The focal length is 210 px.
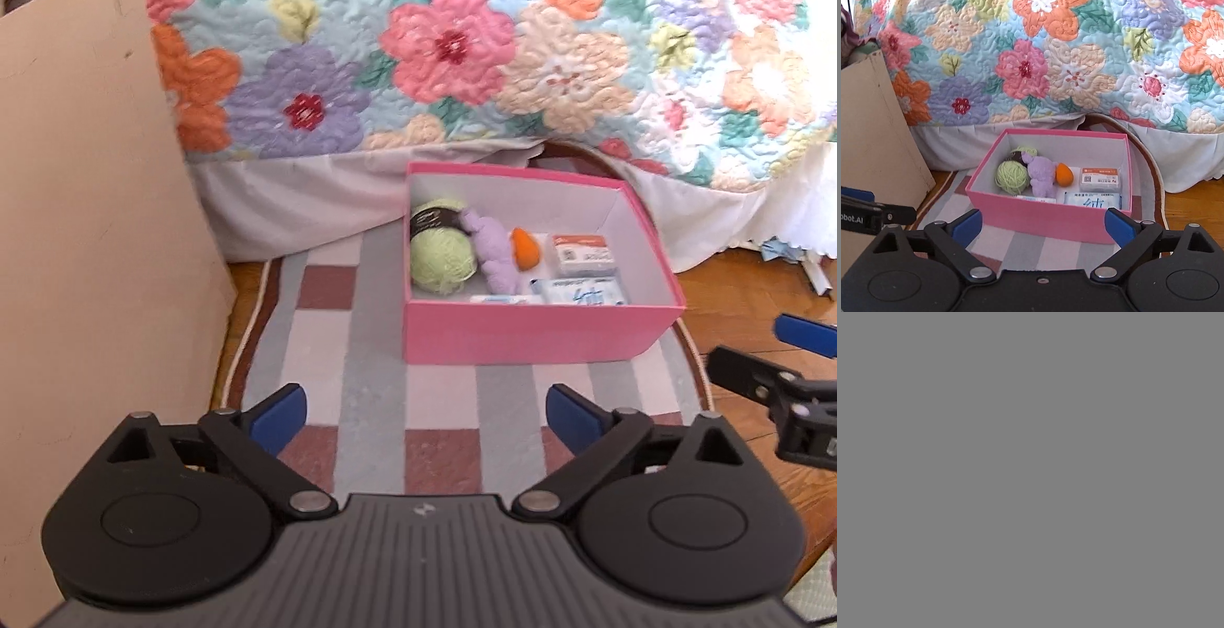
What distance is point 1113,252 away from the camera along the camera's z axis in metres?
0.335

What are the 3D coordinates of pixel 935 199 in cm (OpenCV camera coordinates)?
(-25.6, 11.0, 50.6)

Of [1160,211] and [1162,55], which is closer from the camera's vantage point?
[1162,55]

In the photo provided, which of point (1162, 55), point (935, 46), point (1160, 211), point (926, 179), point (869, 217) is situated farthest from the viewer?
point (926, 179)

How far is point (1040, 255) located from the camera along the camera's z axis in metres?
0.356

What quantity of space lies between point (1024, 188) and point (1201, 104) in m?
0.411

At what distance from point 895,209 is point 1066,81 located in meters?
0.382

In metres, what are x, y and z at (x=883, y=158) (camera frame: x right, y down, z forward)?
(-0.328, 0.004, 0.379)

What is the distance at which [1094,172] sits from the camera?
0.449 metres

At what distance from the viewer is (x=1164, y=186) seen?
0.420m

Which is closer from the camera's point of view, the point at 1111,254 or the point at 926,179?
the point at 1111,254

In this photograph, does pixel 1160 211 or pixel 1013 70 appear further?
pixel 1013 70

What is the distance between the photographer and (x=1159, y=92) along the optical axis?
0.350 m

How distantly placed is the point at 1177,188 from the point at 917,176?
0.641m

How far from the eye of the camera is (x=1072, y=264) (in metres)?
0.333

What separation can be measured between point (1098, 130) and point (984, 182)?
30.9 cm

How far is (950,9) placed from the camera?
1.377ft

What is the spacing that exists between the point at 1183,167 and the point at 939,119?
60.4 centimetres

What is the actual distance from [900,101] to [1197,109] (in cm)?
67.9

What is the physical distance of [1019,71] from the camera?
0.488m

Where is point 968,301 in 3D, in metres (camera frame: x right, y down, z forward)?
(-0.017, 0.038, 0.044)

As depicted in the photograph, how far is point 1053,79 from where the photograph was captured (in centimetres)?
43.2

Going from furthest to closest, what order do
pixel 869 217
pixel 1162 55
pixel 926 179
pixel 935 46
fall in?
1. pixel 926 179
2. pixel 935 46
3. pixel 1162 55
4. pixel 869 217
